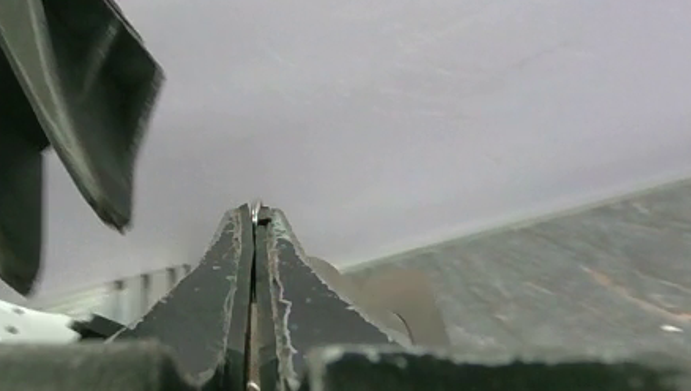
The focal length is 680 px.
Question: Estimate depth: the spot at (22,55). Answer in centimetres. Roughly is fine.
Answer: Maybe 17 centimetres.

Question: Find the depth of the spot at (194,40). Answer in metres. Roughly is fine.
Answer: I'd estimate 0.64 metres.

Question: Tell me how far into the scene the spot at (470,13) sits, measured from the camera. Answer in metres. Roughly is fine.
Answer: It's roughly 0.70 metres from the lens.

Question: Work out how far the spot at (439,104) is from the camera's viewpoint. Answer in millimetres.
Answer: Close to 738 millimetres.

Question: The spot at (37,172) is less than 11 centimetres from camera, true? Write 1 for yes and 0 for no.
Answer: 0

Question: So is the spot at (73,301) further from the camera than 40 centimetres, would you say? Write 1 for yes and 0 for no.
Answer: 1

